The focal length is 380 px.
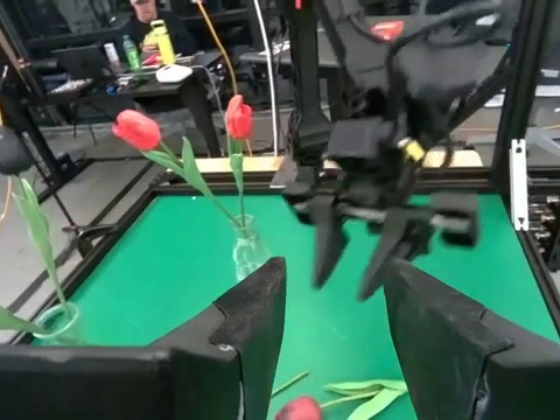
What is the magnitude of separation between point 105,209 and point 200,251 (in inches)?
83.85

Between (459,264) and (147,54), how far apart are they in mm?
2393

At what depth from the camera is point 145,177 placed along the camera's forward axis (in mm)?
2921

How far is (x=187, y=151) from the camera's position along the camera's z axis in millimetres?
423

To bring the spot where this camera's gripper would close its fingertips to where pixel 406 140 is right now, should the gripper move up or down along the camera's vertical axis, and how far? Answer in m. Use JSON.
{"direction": "up", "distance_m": 0.075}

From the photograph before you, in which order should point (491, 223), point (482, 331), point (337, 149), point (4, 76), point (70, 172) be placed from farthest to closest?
point (70, 172) → point (4, 76) → point (491, 223) → point (337, 149) → point (482, 331)

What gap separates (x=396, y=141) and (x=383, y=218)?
2.87 inches

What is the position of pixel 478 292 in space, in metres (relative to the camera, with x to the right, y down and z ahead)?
(0.277, 0.114, 0.511)

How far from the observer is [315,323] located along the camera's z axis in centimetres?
51.7

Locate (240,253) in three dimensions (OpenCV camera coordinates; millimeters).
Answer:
(-58, 65, 568)

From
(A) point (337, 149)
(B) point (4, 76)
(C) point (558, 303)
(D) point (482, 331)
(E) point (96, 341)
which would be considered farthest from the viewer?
(B) point (4, 76)

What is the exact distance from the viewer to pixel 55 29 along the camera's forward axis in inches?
128.64

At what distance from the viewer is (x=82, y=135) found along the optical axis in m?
3.842

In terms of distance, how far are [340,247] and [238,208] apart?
1.543 ft

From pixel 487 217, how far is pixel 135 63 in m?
2.252

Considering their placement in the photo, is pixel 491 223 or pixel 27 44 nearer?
pixel 491 223

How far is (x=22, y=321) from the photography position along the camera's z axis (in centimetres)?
36.8

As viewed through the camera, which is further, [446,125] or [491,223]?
[491,223]

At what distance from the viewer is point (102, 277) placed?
0.673 m

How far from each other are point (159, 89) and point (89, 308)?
168.3cm

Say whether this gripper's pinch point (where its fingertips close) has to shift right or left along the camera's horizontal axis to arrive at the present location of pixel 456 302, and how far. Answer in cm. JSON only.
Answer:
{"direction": "right", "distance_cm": 2.3}

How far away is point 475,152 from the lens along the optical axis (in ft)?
2.695

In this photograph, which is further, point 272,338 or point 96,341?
point 96,341

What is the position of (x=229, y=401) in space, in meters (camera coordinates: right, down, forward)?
(-0.007, 0.028, 0.054)

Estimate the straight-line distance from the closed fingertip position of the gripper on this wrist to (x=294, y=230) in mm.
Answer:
585

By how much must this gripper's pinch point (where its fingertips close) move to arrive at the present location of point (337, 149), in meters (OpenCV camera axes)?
(0.035, -0.071, 0.211)

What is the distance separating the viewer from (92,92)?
2154 mm
